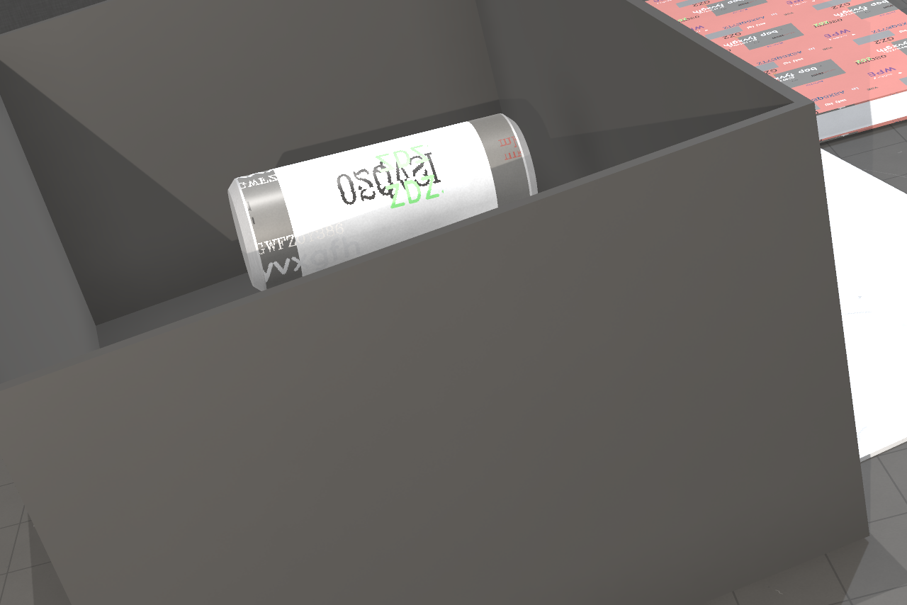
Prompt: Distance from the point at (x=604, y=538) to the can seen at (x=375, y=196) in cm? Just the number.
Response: 21.8

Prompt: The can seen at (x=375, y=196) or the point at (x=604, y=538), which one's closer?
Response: point at (x=604, y=538)

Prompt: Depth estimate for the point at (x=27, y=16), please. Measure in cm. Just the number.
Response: 417.6

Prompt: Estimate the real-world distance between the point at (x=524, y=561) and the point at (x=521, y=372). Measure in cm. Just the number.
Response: 7.1

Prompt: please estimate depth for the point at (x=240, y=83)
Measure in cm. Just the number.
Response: 78.4

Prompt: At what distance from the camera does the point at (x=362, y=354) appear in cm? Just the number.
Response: 44.0

